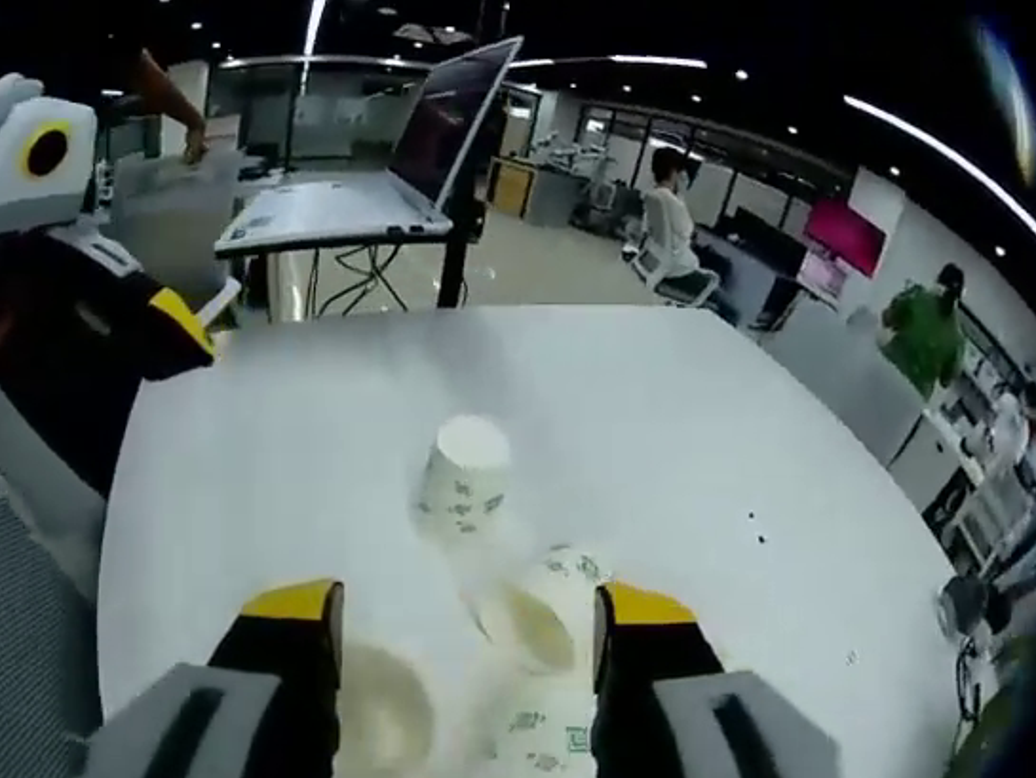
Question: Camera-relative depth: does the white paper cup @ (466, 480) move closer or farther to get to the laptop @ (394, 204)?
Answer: farther

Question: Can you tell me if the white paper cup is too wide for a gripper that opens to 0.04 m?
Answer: yes

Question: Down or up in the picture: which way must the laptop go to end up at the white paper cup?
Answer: down

